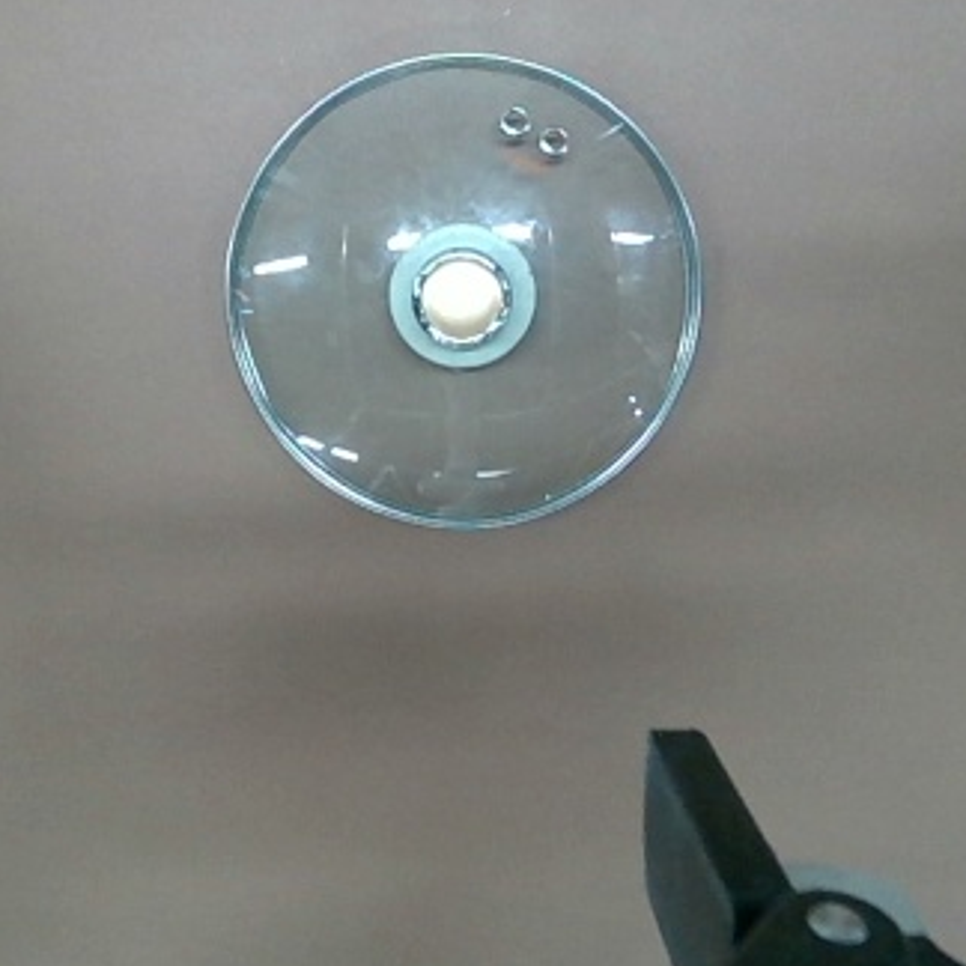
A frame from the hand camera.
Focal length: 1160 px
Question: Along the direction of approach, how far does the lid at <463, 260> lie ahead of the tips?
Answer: 0.389 m

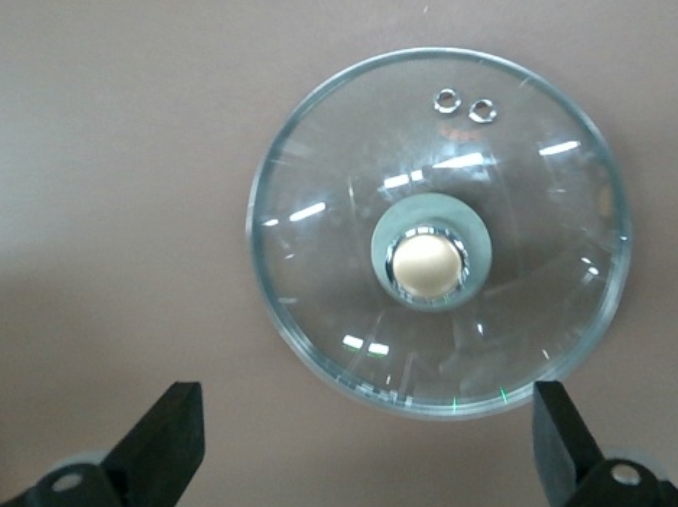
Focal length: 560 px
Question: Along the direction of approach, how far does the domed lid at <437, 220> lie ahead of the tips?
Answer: 0.165 m

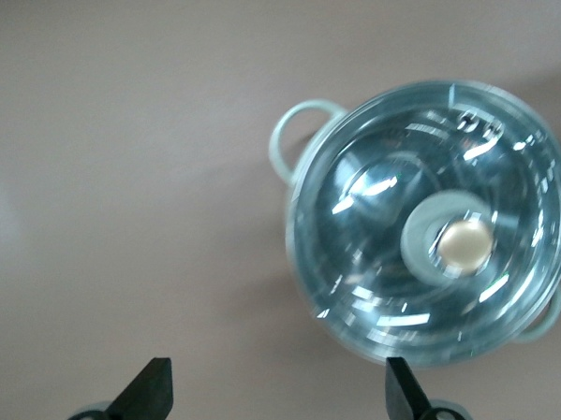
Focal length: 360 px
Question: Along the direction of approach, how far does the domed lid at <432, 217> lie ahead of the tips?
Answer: 0.100 m

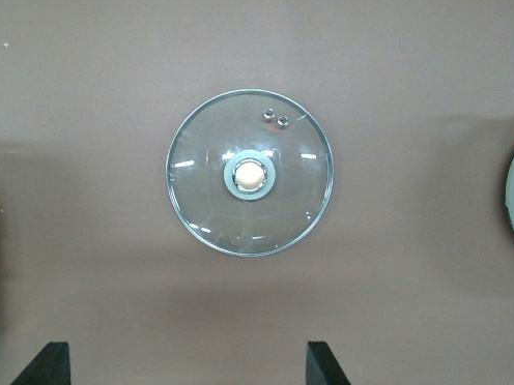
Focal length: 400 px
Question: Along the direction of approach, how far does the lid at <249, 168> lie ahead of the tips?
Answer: 0.381 m

